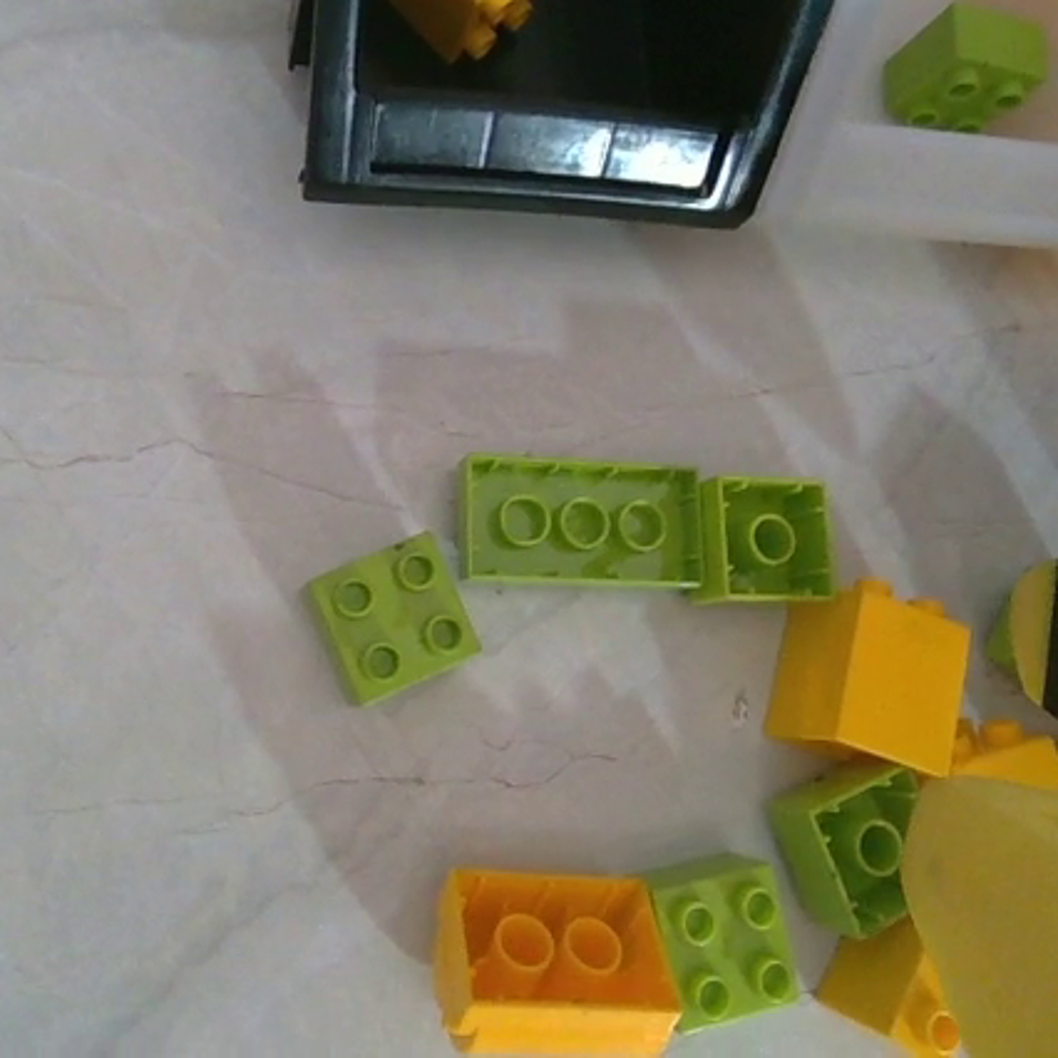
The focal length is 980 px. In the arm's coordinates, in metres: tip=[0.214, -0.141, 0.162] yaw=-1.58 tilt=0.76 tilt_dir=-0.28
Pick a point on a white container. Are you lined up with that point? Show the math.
White container: at (982, 175)
Spot straight below the gripper: (261, 775)
Offset right in the picture ≈ 0.185 m
Offset up in the picture ≈ 0.156 m
Picture right, in the arm's axes = (cos(yaw), sin(yaw)) = (cos(-1.58), sin(-1.58)) = (-0.009, -1.000)
Picture up, in the arm's axes = (-sin(yaw), cos(yaw)) = (1.000, -0.009)
Move = offset right * picture right + offset up * picture up = 0.185 * (-0.009, -1.000) + 0.156 * (1.000, -0.009) = (0.154, -0.186) m
New position = tip + move = (0.214, -0.141) + (0.154, -0.186) = (0.368, -0.327) m
Distance to move = sqrt(0.154^2 + (-0.186)^2) = 0.241 m
Lined up (within 0.02 m)? 0.241 >= 0.02, so no
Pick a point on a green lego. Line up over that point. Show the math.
Green lego: at (967, 68)
Spot straight below the gripper: (261, 775)
Offset right in the picture ≈ 0.195 m
Offset up in the picture ≈ 0.198 m
Picture right, in the arm's axes = (cos(yaw), sin(yaw)) = (cos(-1.58), sin(-1.58)) = (-0.009, -1.000)
Picture up, in the arm's axes = (-sin(yaw), cos(yaw)) = (1.000, -0.009)
Move = offset right * picture right + offset up * picture up = 0.195 * (-0.009, -1.000) + 0.198 * (1.000, -0.009) = (0.196, -0.197) m
New position = tip + move = (0.214, -0.141) + (0.196, -0.197) = (0.410, -0.338) m
Distance to move = sqrt(0.196^2 + (-0.197)^2) = 0.278 m
Lined up to begin with (within 0.02 m)? 0.278 >= 0.02, so no
